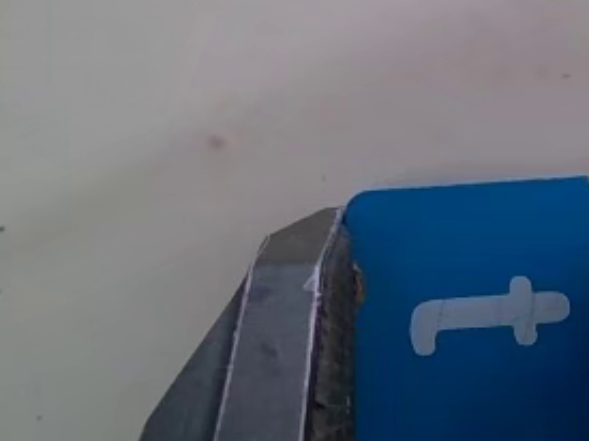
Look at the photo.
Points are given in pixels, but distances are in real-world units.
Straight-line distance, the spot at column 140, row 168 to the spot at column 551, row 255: 5.6 cm.
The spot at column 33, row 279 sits 11.3 cm from the camera.
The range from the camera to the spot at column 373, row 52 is 11.8 cm.
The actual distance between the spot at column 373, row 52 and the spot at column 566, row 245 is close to 4.1 cm.
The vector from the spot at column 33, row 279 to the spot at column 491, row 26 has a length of 7.0 cm.
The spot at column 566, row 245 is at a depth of 9.2 cm.
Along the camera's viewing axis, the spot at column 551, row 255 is 9.2 cm out.
